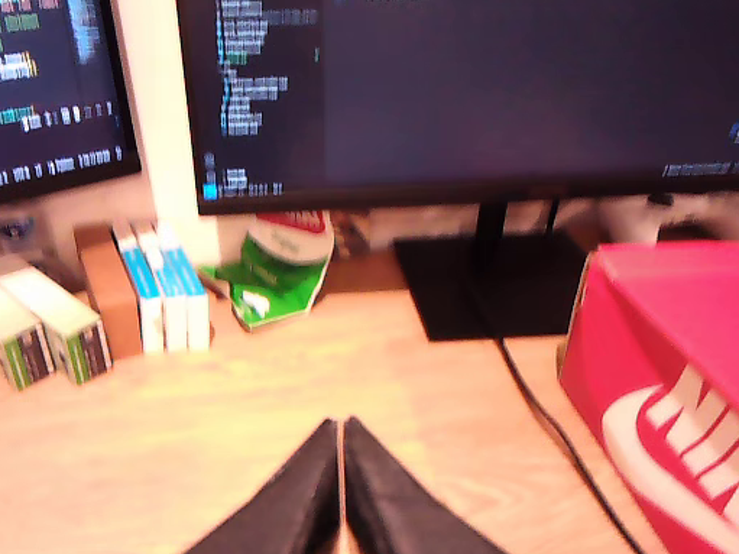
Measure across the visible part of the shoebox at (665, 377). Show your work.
Real size ~ 18.8 cm
Endpoints: (665, 246), (665, 546)
Size in the image = 546 - 246 = 300 px
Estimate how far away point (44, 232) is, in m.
0.589
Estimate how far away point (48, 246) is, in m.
0.597
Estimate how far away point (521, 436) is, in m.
0.450
